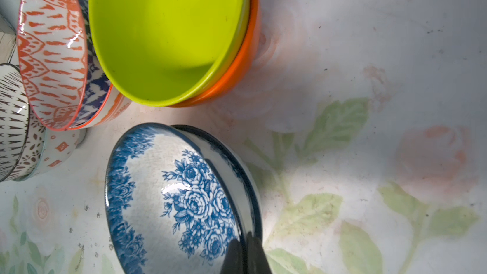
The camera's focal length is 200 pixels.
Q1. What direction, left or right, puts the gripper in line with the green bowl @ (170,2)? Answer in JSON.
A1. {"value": "left"}

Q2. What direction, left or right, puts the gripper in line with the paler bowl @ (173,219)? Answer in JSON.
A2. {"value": "left"}

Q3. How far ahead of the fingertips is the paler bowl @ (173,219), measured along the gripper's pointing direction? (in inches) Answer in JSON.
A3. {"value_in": 1.7}

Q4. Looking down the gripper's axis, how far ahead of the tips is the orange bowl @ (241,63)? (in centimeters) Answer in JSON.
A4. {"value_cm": 6.0}

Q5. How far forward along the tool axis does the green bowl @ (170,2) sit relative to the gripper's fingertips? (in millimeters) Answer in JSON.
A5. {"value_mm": 104}

